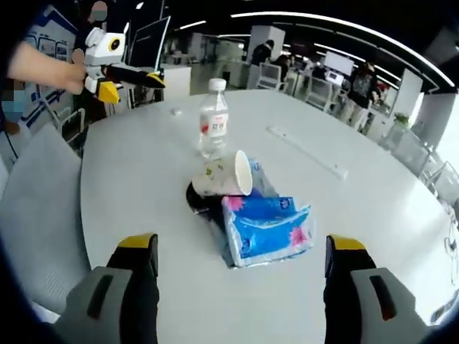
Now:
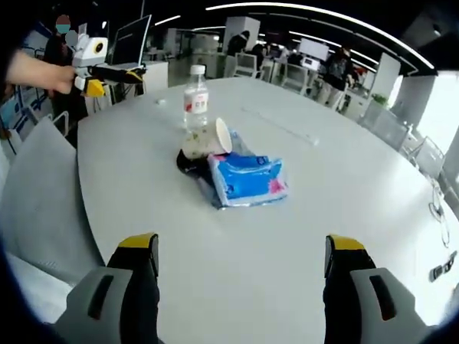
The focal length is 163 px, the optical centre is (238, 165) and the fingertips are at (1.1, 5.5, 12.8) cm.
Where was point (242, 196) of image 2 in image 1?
[259, 253]
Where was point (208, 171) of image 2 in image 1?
[221, 216]
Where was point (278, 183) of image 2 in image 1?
[301, 233]
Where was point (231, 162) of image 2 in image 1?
[248, 213]
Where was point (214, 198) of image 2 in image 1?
[226, 249]
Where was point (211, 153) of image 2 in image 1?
[226, 195]
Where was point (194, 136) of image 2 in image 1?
[207, 171]
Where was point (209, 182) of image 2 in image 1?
[222, 229]
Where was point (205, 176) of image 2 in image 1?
[218, 220]
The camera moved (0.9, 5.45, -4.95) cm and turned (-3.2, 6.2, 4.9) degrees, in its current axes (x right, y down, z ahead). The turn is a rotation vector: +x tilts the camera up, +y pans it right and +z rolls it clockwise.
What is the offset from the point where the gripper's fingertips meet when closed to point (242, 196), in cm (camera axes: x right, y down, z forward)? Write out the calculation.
Same point in image 1: (259, 253)
Lens distortion: too large to triangulate
Estimated depth: about 25.0 cm
Right of the camera = (x - centre x) * depth / focal length = (242 - 238) * 25.0 / 163 = 0.6 cm
Down from the camera = (y - centre y) * depth / focal length = (196 - 165) * 25.0 / 163 = 4.8 cm
From the fingertips = (right, down, depth) - fingertips = (0.6, 4.8, 25.0) - (1.1, 5.5, 12.8) = (-0.5, -0.7, 12.2) cm
Between the fingers? no
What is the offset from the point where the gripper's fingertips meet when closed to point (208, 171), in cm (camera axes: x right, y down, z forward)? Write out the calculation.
Same point in image 1: (221, 216)
Lens distortion: small
With the camera's turn undone = (221, 216) rotated by (3.2, -6.2, -4.9) degrees = (207, 209)
Shift in y = 209 - 171 = 38 px
Pixels from centre = 209 - 165 = 44 px
Depth = (focal length * move down - pixels from centre * move ahead) / shift = (163 * 5.45 - 44 * (-4.95)) / 38 = (888.35 - (-217.8)) / 38 = 1106.15 / 38 = 29.1 cm
Right of the camera: about -5.6 cm
Down from the camera: about 1.0 cm
From the fingertips = (right, down, depth) - fingertips = (-5.6, 1.0, 29.1) - (1.1, 5.5, 12.8) = (-6.7, -4.5, 16.3) cm
Between the fingers? no
